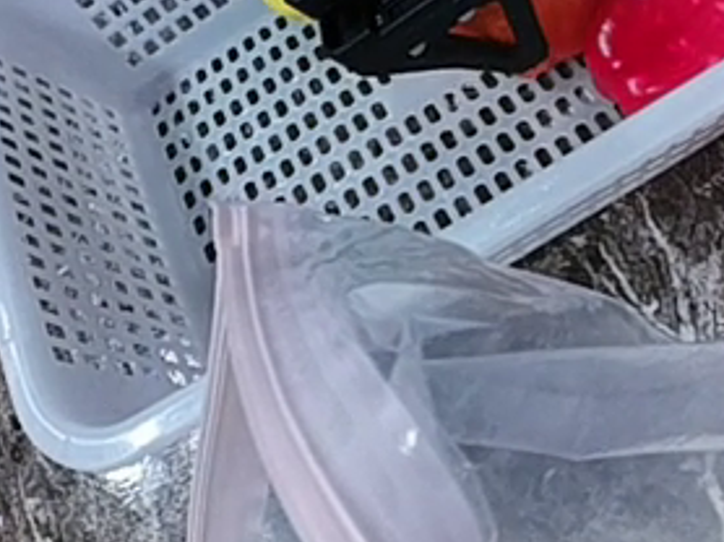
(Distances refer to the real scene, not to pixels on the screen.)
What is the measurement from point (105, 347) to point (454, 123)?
0.169m

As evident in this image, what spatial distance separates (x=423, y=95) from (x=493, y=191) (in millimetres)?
59

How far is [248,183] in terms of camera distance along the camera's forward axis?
397 millimetres

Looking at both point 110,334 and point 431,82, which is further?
point 431,82

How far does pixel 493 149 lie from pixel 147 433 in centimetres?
18.5

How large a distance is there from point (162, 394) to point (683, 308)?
192 millimetres

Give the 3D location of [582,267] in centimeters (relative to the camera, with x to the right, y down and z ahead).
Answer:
(8.4, -0.1, 33.2)

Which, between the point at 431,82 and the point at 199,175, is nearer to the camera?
the point at 431,82

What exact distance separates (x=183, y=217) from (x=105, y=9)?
11.1cm

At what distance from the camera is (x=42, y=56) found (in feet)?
1.283

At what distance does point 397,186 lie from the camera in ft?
1.207

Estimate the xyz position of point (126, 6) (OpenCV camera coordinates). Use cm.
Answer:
(-11.7, -12.8, 41.6)

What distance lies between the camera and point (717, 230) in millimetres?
318

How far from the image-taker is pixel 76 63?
41.2cm

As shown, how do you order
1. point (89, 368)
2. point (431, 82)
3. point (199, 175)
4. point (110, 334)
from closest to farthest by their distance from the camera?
point (89, 368)
point (110, 334)
point (431, 82)
point (199, 175)

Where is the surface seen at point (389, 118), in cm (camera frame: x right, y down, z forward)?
(1.1, -6.6, 38.1)

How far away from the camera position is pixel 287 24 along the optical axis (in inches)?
16.66

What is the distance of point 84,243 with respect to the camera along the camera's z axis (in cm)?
34.2

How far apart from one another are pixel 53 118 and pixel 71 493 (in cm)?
16.6

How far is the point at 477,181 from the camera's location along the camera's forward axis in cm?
35.5

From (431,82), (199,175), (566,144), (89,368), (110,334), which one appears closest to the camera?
(89,368)

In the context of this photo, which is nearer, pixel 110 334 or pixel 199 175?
pixel 110 334

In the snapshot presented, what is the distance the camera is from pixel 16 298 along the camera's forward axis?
291 mm
